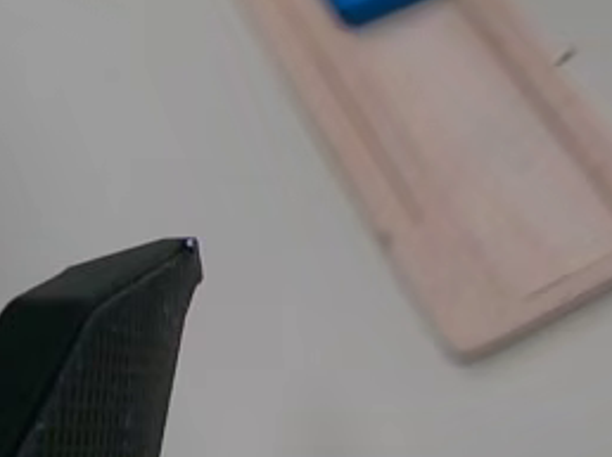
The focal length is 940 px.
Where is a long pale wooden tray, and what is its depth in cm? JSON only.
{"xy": [506, 202], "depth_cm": 22.0}
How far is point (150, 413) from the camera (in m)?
0.09
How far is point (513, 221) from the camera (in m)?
0.22
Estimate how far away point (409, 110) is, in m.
0.23
